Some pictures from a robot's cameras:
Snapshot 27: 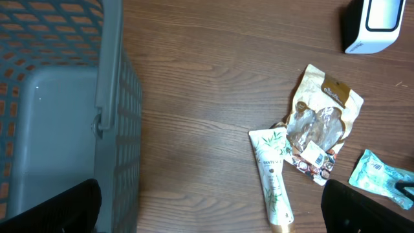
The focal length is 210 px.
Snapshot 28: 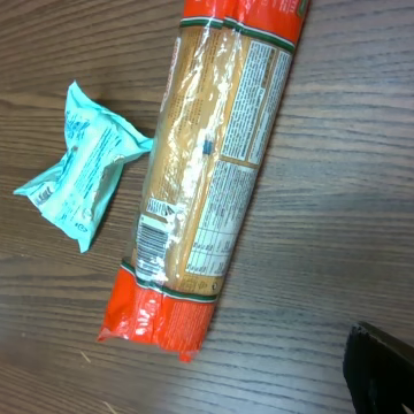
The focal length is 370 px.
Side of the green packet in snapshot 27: right.
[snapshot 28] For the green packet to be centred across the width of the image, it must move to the right.
